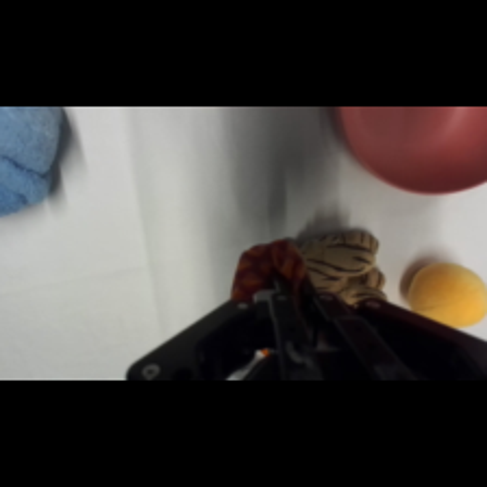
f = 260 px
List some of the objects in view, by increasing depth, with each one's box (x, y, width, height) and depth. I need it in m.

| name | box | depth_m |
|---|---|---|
| blue towel | [0, 107, 63, 108] | 0.228 |
| tiger striped plush toy | [300, 230, 87, 77] | 0.230 |
| yellow ball | [409, 263, 78, 65] | 0.255 |
| red bowl | [339, 107, 148, 86] | 0.261 |

